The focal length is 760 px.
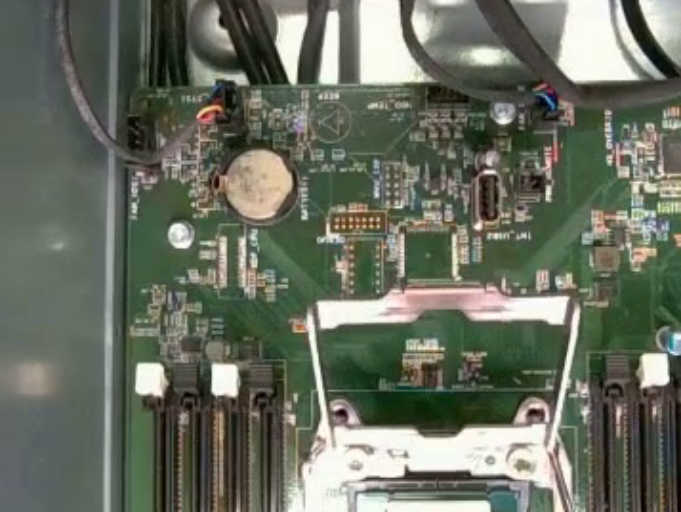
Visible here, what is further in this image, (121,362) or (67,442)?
(121,362)

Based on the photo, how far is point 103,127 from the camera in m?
0.198

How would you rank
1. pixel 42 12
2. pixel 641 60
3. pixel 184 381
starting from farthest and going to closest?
1. pixel 641 60
2. pixel 184 381
3. pixel 42 12

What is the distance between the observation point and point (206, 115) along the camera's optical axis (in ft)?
0.675

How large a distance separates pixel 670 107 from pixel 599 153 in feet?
0.082

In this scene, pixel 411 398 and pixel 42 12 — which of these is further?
pixel 411 398

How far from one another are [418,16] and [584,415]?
0.131 m

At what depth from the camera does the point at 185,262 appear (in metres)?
0.225

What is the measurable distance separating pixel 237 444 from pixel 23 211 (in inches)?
3.45

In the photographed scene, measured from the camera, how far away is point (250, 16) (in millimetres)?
236

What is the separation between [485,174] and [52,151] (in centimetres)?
11.2

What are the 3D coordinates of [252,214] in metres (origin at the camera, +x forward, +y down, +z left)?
(0.218, -0.012, 0.025)

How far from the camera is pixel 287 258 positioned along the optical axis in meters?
0.222

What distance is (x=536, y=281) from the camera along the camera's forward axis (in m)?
0.215

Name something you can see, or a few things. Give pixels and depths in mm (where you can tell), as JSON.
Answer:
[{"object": "green board", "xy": [395, 157], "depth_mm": 221}, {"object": "cpu cover", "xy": [447, 300]}]

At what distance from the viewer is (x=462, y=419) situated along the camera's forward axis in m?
0.216

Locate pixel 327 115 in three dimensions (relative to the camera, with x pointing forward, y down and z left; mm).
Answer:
(223, -41, 4)

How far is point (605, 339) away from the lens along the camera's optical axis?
0.212m
